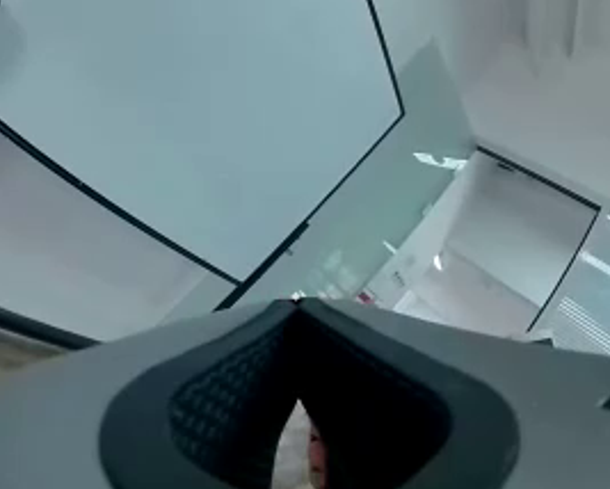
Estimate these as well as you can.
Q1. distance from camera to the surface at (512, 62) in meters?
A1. Around 2.13 m.

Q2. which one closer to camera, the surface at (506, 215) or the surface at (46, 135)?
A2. The surface at (46, 135).

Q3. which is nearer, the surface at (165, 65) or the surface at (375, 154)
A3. The surface at (165, 65).

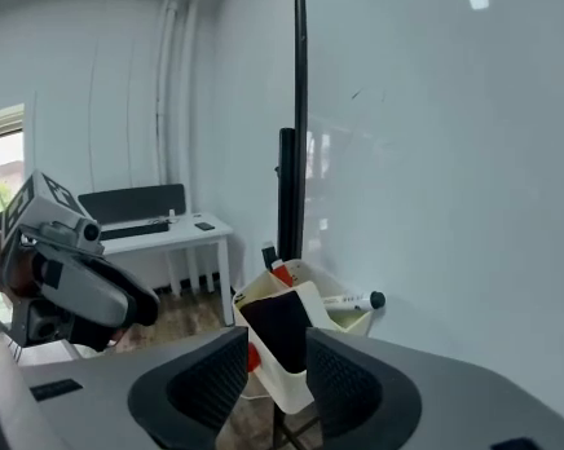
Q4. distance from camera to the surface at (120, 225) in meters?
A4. Around 1.19 m.

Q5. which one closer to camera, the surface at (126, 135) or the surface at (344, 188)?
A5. The surface at (344, 188).

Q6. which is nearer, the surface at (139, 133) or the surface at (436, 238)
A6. The surface at (436, 238).

